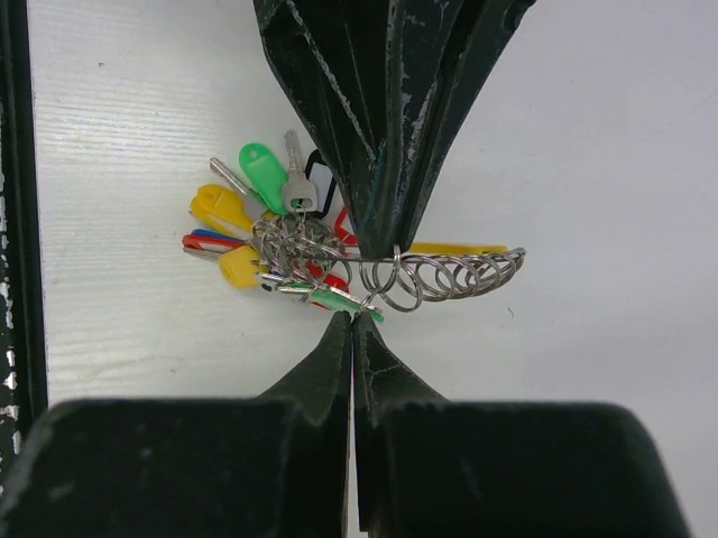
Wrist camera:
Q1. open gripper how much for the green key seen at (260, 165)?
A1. 0.021 metres

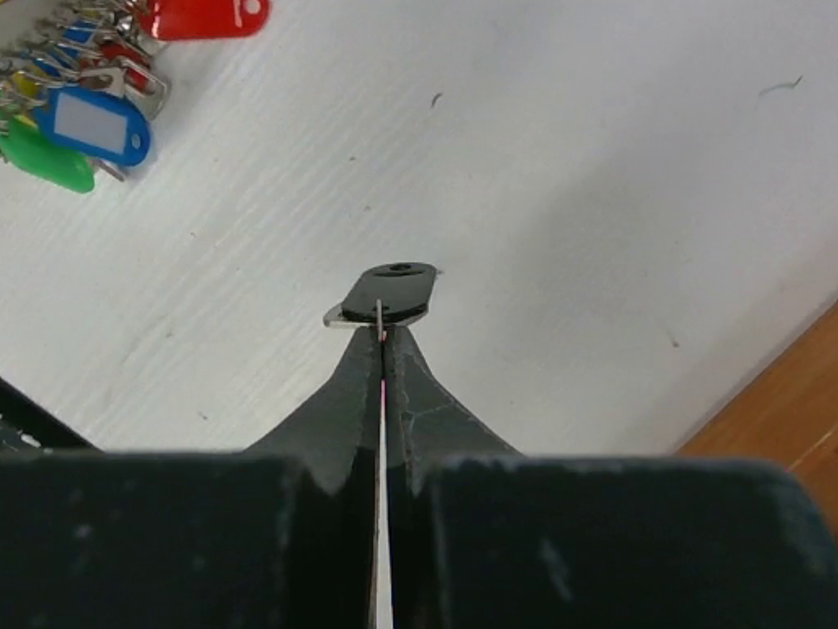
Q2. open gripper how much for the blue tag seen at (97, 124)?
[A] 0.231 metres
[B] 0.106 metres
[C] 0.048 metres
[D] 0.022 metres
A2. D

